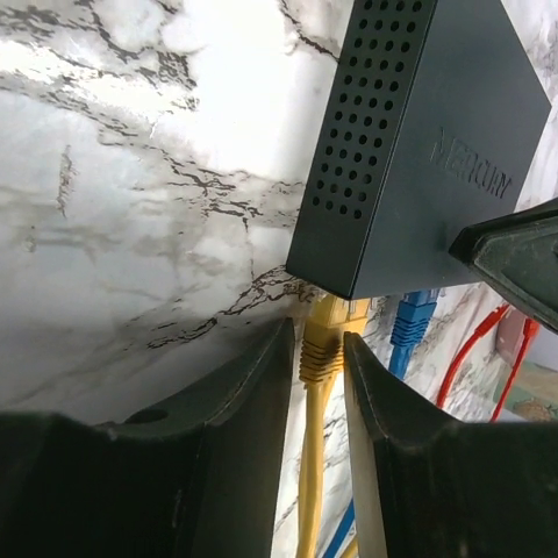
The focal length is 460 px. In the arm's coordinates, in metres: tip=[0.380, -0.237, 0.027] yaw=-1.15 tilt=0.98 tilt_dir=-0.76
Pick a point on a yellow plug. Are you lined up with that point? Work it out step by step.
Yellow plug: at (322, 357)
Where the gripper would land if it went straight down: (309, 341)
Gap right in the image ≈ -0.002 m
Gap up in the image ≈ -0.002 m
Image right, in the arm's axes = (cos(yaw), sin(yaw)) = (cos(-1.15), sin(-1.15)) = (0.408, -0.913)
Image up, in the arm's axes = (-sin(yaw), cos(yaw)) = (0.913, 0.408)
Move = gap right × image right + gap up × image up = -0.002 × (0.408, -0.913) + (-0.002) × (0.913, 0.408) = (-0.003, 0.001) m
New position = tip + move = (0.380, -0.237) + (-0.003, 0.001) = (0.377, -0.236) m
Distance to move = √((-0.003)² + 0.001²) = 0.003 m
Lined up (within 0.02 m)? 0.003 < 0.02, so yes
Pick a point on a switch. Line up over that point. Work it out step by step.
Switch: at (442, 150)
Where the gripper would land if it went straight down: (309, 341)
Gap right in the image ≈ 0.049 m
Gap up in the image ≈ 0.054 m
Image right, in the arm's axes = (cos(yaw), sin(yaw)) = (cos(-1.15), sin(-1.15)) = (0.408, -0.913)
Image up, in the arm's axes = (-sin(yaw), cos(yaw)) = (0.913, 0.408)
Move = gap right × image right + gap up × image up = 0.049 × (0.408, -0.913) + 0.054 × (0.913, 0.408) = (0.069, -0.023) m
New position = tip + move = (0.380, -0.237) + (0.069, -0.023) = (0.449, -0.260) m
Distance to move = √(0.069² + (-0.023)²) = 0.073 m
Lined up already (within 0.02 m)? 0.073 ≥ 0.02, so no
